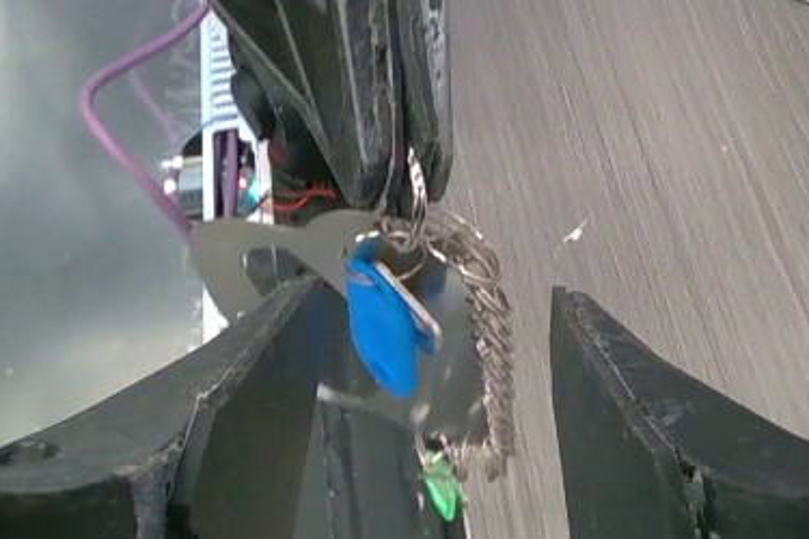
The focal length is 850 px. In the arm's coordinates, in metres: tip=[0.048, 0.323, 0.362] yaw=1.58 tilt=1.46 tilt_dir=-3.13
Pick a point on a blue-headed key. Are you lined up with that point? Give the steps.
Blue-headed key: pixel (385, 322)
Spot straight below the gripper: (445, 423)
Offset right in the picture: about -0.011 m
Offset up in the picture: about 0.011 m
Picture right, in the arm's axes = (cos(yaw), sin(yaw)) = (cos(1.58), sin(1.58)) = (-0.009, 1.000)
Picture up, in the arm's axes = (-sin(yaw), cos(yaw)) = (-1.000, -0.009)
Move = offset right * picture right + offset up * picture up = -0.011 * (-0.009, 1.000) + 0.011 * (-1.000, -0.009) = (-0.011, -0.011) m
Goal = tip + move = (0.048, 0.323) + (-0.011, -0.011) = (0.037, 0.312) m
Distance to move = sqrt((-0.011)^2 + (-0.011)^2) = 0.016 m
Lined up (within 0.02 m)? 0.016 < 0.02, so yes
